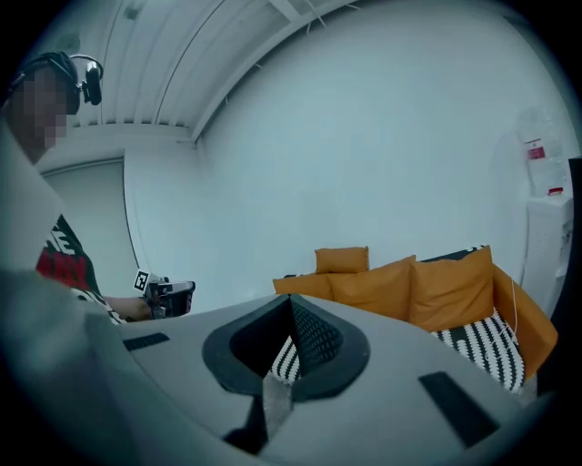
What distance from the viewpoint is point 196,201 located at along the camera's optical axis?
1480 mm

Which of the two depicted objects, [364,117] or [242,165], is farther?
[242,165]

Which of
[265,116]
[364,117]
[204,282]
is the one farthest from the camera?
[204,282]

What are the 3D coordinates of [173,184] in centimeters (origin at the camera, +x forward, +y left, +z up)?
(129.7, 143.4, 55.7)

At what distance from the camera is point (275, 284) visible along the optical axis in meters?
1.070

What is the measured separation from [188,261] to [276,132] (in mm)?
1579

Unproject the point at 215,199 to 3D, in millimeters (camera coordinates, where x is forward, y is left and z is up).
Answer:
(1581, 967, 390)

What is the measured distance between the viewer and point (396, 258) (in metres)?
0.682

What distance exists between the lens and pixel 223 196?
58.26 inches

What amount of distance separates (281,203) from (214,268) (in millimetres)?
1164

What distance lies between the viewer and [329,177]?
2.752ft

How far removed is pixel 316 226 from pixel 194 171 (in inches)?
67.52

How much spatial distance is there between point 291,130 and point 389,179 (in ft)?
2.547

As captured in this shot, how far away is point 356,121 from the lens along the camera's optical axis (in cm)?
66.2

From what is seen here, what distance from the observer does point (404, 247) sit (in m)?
0.653

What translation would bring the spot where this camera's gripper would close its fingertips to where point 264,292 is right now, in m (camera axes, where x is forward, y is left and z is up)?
(1.206, 0.283, -0.577)

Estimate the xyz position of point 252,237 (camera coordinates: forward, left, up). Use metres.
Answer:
(1.308, 0.394, -0.062)

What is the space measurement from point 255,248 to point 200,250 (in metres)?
0.719

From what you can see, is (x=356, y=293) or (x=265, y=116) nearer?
(x=356, y=293)

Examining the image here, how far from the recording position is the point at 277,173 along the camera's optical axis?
1.046m

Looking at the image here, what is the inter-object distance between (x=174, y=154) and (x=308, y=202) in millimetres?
1862

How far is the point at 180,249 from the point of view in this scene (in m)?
1.263

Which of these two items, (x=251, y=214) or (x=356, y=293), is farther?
(x=251, y=214)

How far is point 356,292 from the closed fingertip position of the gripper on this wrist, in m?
0.713

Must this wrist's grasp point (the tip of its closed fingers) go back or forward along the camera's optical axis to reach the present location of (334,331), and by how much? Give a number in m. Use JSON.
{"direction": "back", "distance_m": 0.045}

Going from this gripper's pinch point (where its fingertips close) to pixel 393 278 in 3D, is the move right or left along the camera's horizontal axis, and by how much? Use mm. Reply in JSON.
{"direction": "right", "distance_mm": 502}

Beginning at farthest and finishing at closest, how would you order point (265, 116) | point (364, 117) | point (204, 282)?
point (204, 282), point (265, 116), point (364, 117)
